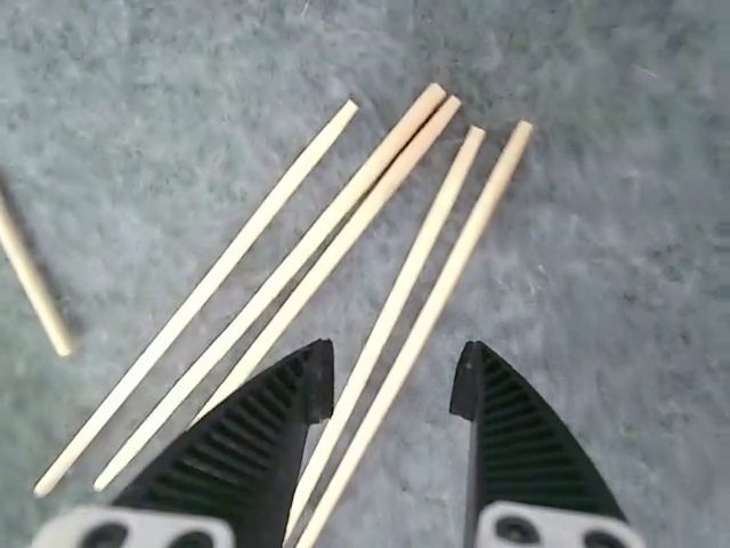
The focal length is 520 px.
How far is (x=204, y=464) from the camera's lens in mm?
88

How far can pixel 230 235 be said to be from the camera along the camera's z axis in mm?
182

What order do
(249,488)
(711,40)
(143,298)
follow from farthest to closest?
(143,298)
(711,40)
(249,488)

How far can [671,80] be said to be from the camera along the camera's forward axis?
152mm

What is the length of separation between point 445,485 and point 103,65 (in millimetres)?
193

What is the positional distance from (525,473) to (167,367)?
15.4 cm

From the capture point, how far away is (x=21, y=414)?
0.217 metres

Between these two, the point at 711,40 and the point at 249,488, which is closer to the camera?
the point at 249,488

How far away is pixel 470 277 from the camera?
176 millimetres

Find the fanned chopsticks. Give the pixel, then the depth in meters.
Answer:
[412, 270], 0.177 meters

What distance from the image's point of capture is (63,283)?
0.645ft

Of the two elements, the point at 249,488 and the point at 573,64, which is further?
the point at 573,64

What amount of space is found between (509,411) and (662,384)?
10.8cm

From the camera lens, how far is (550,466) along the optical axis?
88 millimetres

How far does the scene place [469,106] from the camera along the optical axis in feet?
0.527

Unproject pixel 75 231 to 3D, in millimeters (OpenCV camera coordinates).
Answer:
(-103, -14, 189)

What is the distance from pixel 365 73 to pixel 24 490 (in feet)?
0.745

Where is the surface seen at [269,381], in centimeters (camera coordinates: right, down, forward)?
(-1.9, 2.4, 11.2)
